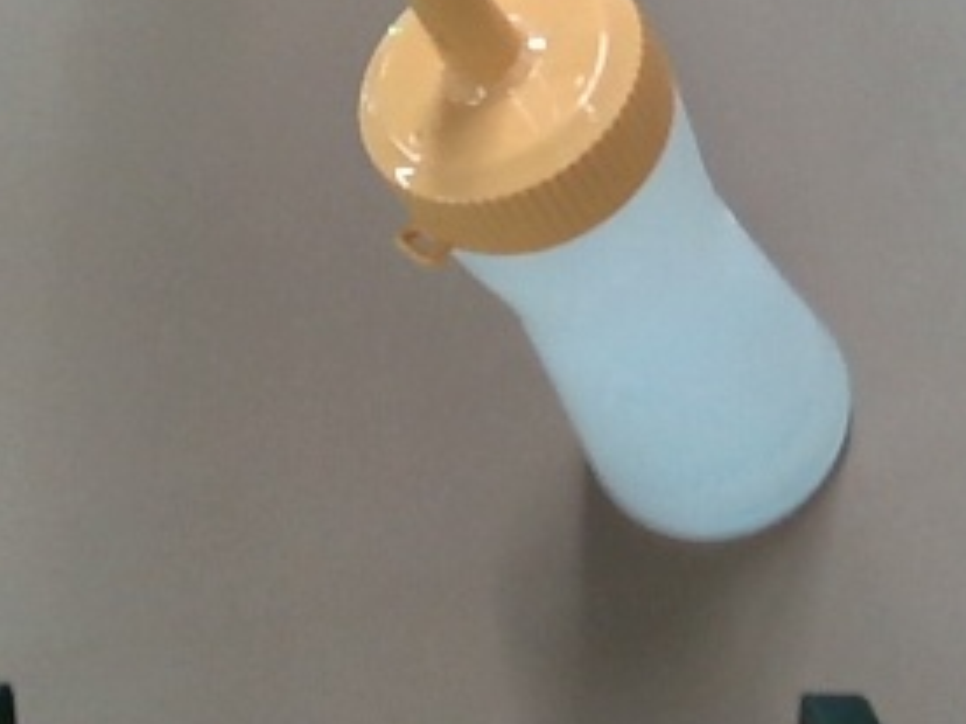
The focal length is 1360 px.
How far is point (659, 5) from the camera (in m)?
0.44
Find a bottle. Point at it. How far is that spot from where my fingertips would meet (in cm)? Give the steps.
Where the fingertips would meet: pixel (420, 722), depth ≈ 16.4 cm
Bottle: pixel (526, 127), depth ≈ 21.9 cm
Ahead = object depth − fingertip depth = 21.9 − 16.4 = 5.5 cm
Right of the fingertips ≈ 1.4 cm
Down from the fingertips ≈ -7.6 cm
Total distance = √(ahead² + right² + down²) = √(5.5² + 1.4² + (-7.6)²) = 9.5 cm
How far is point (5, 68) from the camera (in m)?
0.55
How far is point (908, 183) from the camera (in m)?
0.37
